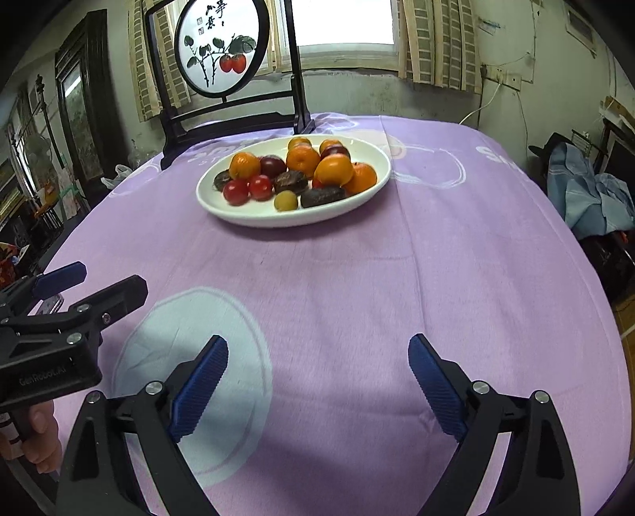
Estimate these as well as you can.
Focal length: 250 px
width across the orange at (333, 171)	3.9 centimetres
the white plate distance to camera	21.3 centimetres
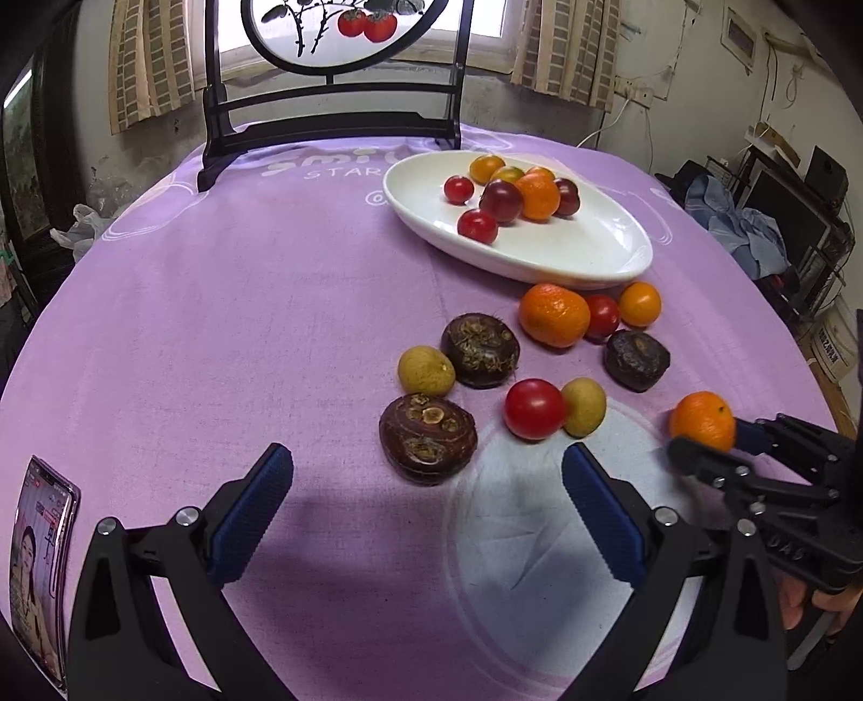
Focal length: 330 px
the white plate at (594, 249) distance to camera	27.3 centimetres
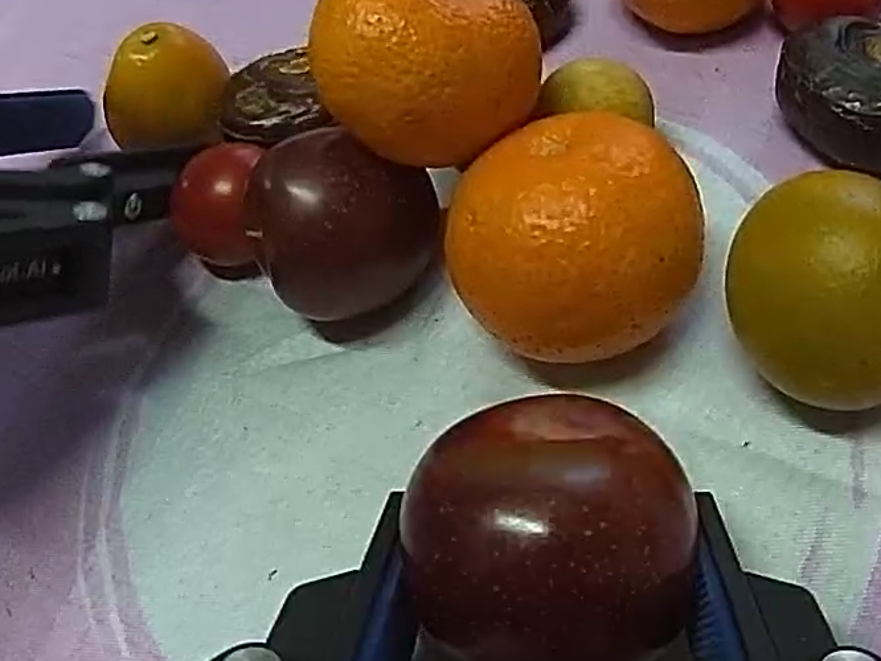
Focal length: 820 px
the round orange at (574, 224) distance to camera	12.9 centimetres
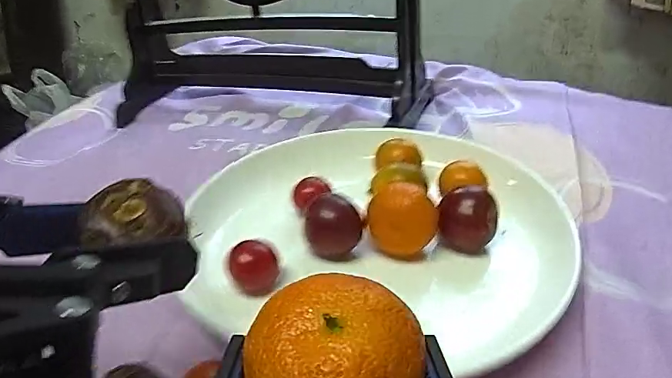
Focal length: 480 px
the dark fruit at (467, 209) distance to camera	28.9 centimetres
